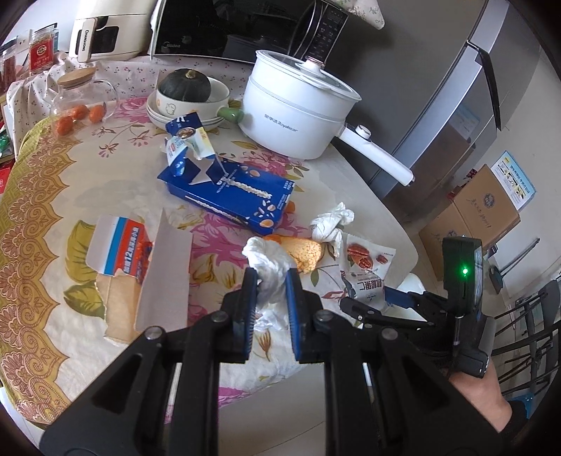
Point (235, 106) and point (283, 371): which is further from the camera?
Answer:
point (235, 106)
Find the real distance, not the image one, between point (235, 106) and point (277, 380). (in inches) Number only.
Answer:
22.0
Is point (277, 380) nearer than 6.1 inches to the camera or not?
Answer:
no
